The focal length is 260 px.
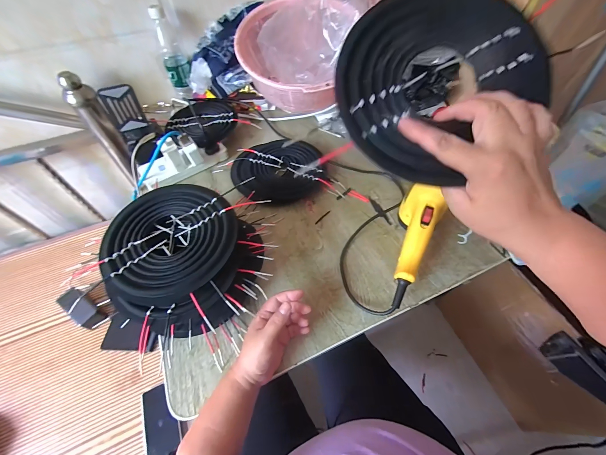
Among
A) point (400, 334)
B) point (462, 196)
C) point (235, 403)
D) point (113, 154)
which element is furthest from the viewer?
point (400, 334)

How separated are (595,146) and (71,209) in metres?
1.32

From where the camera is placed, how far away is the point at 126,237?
35.1 centimetres

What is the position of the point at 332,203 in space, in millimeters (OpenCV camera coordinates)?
(63, -50, 542)

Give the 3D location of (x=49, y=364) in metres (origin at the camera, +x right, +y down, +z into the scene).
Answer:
(-0.666, 0.361, 0.671)

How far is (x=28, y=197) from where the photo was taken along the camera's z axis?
31.86 inches

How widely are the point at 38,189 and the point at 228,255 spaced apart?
88.8 cm

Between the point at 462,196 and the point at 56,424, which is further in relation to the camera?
the point at 56,424

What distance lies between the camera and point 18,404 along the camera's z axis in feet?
2.03

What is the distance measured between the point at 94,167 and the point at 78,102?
1.008 ft

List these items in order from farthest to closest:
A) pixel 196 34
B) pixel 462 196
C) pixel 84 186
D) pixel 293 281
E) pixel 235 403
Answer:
pixel 84 186 → pixel 196 34 → pixel 293 281 → pixel 235 403 → pixel 462 196

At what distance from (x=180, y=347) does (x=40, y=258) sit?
84.8 centimetres

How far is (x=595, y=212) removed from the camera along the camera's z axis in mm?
1014

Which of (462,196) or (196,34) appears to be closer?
(462,196)

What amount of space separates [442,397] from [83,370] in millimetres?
1130

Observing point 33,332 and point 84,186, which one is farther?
point 84,186

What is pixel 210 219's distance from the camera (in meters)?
0.36

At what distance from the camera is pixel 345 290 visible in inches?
16.99

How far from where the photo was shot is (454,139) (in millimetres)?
201

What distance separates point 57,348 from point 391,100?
0.98 m

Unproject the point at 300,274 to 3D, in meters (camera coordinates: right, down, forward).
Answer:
(-0.003, 0.083, 0.453)

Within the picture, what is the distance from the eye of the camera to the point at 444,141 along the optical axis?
20.3 centimetres

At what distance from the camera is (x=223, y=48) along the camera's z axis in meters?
0.67
